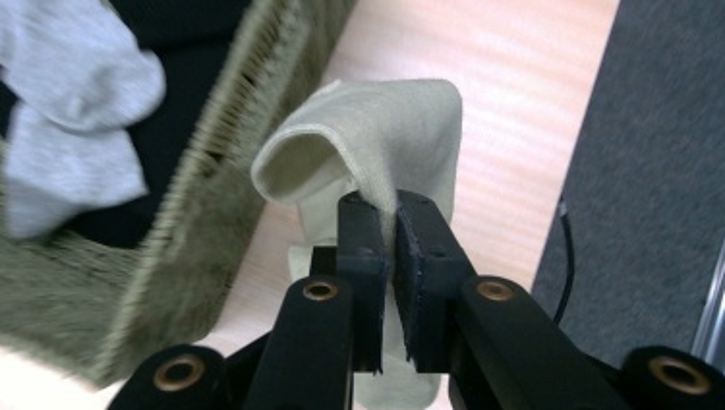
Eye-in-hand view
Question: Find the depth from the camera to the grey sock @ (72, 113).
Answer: 0.229 metres.

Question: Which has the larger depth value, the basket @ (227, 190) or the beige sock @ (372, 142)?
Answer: The basket.

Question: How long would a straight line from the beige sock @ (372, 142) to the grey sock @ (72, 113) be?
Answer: 0.219 metres.

